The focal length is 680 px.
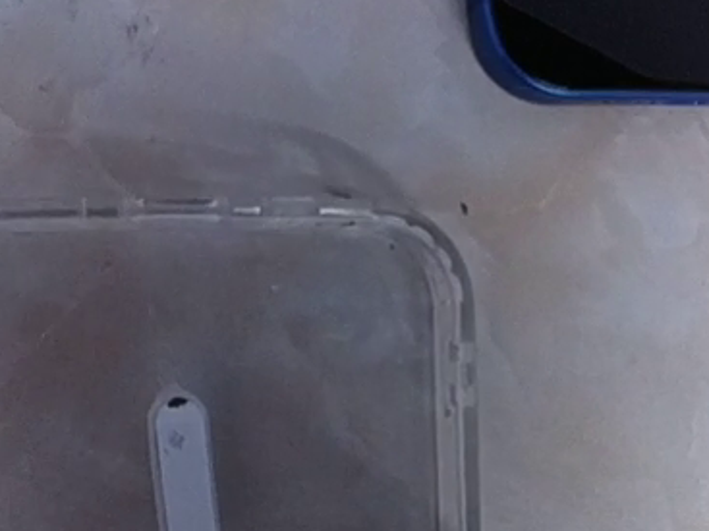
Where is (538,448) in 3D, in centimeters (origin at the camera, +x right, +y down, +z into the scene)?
(2.8, 2.8, 9.9)

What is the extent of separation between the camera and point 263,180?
0.093m

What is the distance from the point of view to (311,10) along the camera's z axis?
94 mm

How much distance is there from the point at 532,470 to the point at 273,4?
7.9 centimetres

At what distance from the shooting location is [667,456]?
10.4 cm

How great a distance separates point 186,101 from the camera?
9.1 centimetres

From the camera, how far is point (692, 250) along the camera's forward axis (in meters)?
0.105

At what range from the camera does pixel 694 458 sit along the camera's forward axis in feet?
0.343

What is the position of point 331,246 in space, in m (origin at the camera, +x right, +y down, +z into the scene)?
(-0.003, -0.003, 0.095)

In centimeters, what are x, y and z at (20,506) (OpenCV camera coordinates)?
(-4.9, 3.3, 8.6)

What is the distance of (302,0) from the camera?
0.094m

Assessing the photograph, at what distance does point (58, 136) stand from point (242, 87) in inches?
1.05

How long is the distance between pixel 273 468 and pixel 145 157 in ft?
0.151

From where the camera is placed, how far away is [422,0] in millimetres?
97

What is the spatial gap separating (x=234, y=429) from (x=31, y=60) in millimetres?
59

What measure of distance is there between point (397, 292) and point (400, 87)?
2.9cm

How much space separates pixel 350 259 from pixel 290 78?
0.088ft

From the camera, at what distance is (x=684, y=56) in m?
0.097
